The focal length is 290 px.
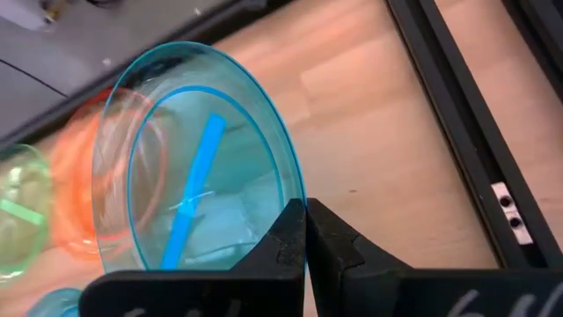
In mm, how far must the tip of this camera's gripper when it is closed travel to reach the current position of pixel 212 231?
63

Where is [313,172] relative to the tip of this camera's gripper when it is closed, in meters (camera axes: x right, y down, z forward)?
(0.013, -0.010, 0.083)

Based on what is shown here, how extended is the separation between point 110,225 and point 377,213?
0.16 m

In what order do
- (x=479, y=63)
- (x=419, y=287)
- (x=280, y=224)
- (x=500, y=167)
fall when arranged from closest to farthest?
(x=419, y=287) → (x=280, y=224) → (x=500, y=167) → (x=479, y=63)

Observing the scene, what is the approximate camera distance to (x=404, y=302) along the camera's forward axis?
0.128 ft

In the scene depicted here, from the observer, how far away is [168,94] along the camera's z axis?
0.505 ft

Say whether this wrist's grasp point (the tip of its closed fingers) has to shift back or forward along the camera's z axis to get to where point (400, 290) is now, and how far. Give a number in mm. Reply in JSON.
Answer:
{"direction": "back", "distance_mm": 69}

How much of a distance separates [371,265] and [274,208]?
0.08 metres

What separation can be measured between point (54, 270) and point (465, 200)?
358 millimetres

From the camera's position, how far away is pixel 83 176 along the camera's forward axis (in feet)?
0.94

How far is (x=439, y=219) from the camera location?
0.16m

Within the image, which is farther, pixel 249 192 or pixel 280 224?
pixel 249 192

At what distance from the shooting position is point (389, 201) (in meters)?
0.17

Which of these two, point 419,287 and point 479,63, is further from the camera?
point 479,63

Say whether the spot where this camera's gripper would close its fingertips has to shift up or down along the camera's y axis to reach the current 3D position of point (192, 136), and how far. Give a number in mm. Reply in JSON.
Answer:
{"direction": "up", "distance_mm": 31}

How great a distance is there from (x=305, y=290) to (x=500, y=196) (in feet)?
0.38

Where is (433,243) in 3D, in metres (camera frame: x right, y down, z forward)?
(0.084, 0.045, 0.155)

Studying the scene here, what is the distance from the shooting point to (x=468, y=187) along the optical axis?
15.3cm

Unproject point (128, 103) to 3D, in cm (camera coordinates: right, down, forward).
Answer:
(-8.8, -3.3, 16.5)

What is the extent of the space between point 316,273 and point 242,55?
0.662 feet

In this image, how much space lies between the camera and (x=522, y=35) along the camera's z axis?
0.15 meters

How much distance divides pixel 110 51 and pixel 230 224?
2139 mm

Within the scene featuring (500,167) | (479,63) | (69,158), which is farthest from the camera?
(69,158)

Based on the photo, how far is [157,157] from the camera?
161 mm

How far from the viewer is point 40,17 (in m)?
2.29

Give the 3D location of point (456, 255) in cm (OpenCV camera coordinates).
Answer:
(9.4, 5.0, 14.9)

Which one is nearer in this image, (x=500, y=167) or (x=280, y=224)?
(x=280, y=224)
